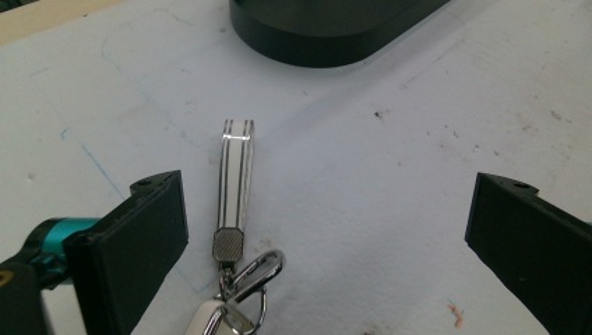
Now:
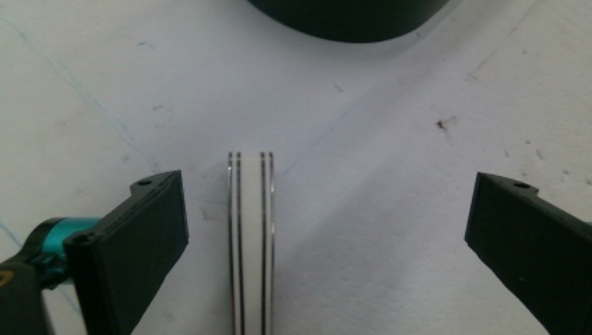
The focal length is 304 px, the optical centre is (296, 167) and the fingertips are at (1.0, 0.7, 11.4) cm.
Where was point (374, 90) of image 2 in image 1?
[330, 94]
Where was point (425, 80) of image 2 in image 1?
[367, 88]
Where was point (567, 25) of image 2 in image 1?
[481, 56]
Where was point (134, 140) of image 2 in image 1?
[172, 119]
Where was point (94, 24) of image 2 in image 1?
[157, 61]
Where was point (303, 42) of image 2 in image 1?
[282, 68]
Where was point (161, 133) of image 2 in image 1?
[189, 116]
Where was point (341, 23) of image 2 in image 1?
[305, 54]
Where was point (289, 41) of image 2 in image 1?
[272, 67]
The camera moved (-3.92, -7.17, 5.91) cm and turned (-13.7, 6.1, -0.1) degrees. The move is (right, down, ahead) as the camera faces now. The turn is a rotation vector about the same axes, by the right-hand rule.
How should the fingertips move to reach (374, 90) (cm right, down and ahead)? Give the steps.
Match in image 1: (330, 94)
Lens distortion: small
With the camera's turn undone = (330, 94) rotated by (13.7, -6.1, 0.1) degrees = (299, 12)
Disparity in y = 12 - 90 = -78 px
Pixels from centre = 12 - 167 = -155 px
Depth = (focal length * move down - pixels from centre * move ahead) / disparity = (304 * (-7.17) - (-155) * 5.91) / (-78) = (-2179.68 - (-916.05)) / (-78) = -1263.63 / (-78) = 16.2 cm
Right of the camera = (x - centre x) * depth / focal length = (374 - 296) * 16.2 / 304 = 4.2 cm
Down from the camera = (y - centre y) * depth / focal length = (90 - 167) * 16.2 / 304 = -4.1 cm
Offset = (right, down, depth) - fingertips = (4.2, -4.1, 16.2) - (1.0, 0.7, 11.4) = (3.2, -4.8, 4.8) cm
Would closing now pinch that exact spot? no
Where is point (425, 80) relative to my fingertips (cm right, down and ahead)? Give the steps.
Match in image 1: (367, 88)
Lens distortion: small
With the camera's turn undone = (367, 88) rotated by (13.7, -6.1, 0.1) degrees = (339, 6)
Disparity in x = 339 - 425 = -86 px
Pixels from centre = 339 - 296 = 43 px
Depth = (focal length * move right - pixels from centre * move ahead) / disparity = (304 * (-3.92) - 43 * 5.91) / (-86) = (-1191.68 - 254.13) / (-86) = -1445.81 / (-86) = 16.8 cm
Right of the camera = (x - centre x) * depth / focal length = (425 - 296) * 16.8 / 304 = 7.1 cm
Down from the camera = (y - centre y) * depth / focal length = (80 - 167) * 16.8 / 304 = -4.8 cm
Offset = (right, down, depth) - fingertips = (7.1, -4.8, 16.8) - (1.0, 0.7, 11.4) = (6.1, -5.5, 5.4) cm
Would closing now pinch that exact spot? no
